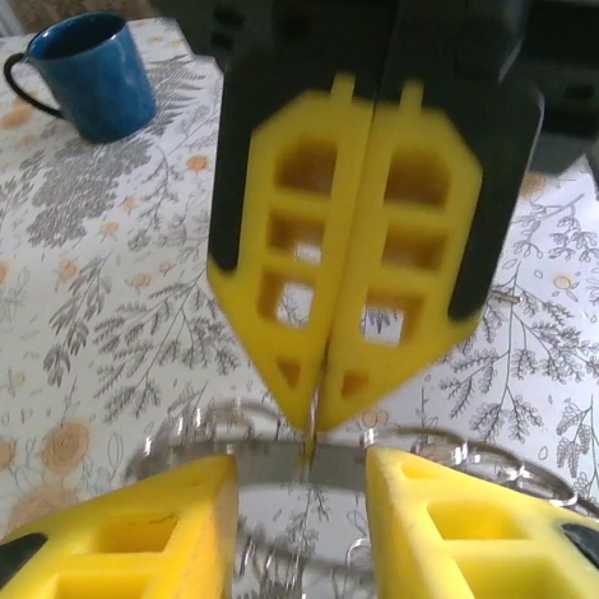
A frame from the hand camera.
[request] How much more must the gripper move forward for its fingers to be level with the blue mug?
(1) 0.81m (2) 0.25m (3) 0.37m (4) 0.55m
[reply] (3)
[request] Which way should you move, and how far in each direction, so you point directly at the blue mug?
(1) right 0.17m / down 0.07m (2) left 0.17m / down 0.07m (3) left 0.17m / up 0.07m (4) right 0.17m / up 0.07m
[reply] (3)
